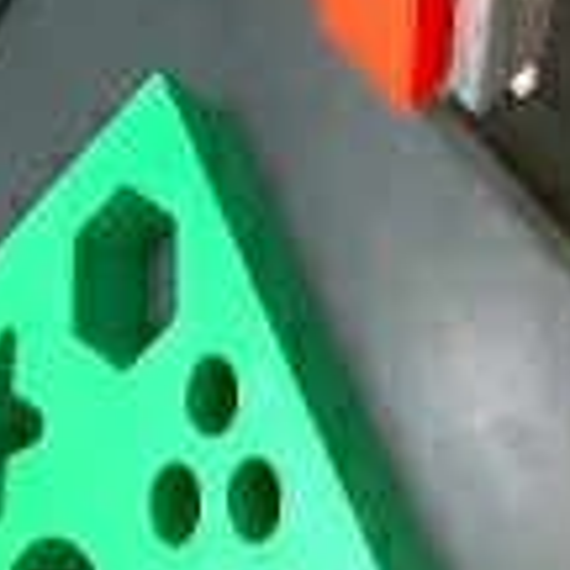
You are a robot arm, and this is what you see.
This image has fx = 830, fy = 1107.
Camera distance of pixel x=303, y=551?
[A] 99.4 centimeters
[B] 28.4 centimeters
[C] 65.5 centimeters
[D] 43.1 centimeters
B
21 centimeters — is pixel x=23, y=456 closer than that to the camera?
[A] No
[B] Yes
A
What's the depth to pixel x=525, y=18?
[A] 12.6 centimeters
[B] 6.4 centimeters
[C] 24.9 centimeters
A
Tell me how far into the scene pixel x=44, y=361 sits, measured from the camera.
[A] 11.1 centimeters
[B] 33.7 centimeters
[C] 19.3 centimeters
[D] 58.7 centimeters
B
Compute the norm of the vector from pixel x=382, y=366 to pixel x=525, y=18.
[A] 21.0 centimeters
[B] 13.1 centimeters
A
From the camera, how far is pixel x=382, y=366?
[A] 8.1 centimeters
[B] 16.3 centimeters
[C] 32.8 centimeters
C
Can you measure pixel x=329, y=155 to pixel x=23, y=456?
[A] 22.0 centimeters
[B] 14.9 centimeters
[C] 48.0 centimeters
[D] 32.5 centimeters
B
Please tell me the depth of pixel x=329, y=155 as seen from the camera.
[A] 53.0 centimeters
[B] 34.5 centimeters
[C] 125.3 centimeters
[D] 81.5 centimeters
B
